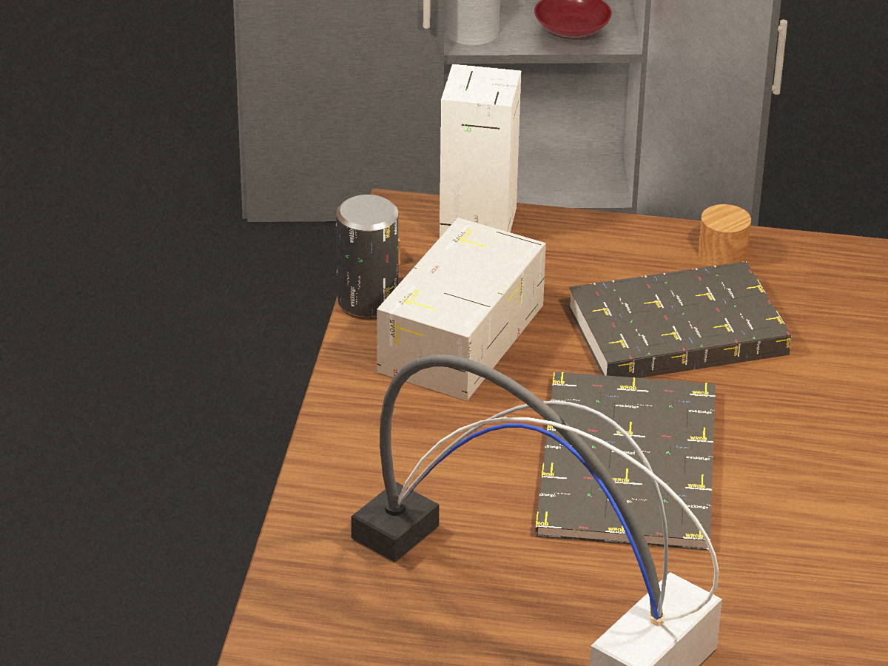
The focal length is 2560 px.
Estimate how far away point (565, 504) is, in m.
2.513
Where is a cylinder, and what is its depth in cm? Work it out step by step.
Position in the image: (724, 234)
Edge pixels: (722, 263), (727, 204)
Size in the image = sqrt((727 - 722)**2 + (263 - 204)**2) = 59 px
Physical size ~ 6.8 cm
Depth = focal length * physical size / size in the image = 2560 * 6.8 / 59 = 295.1 cm
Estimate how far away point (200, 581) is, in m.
3.528
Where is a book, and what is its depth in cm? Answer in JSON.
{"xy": [663, 438], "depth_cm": 259.6}
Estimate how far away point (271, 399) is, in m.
3.850
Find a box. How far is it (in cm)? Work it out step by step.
Position in the image: (462, 305)
Edge pixels: (414, 266), (508, 348)
Size in the image = sqrt((508 - 414)**2 + (348 - 266)**2) = 125 px
Physical size ~ 13.2 cm
Depth = focal length * physical size / size in the image = 2560 * 13.2 / 125 = 270.3 cm
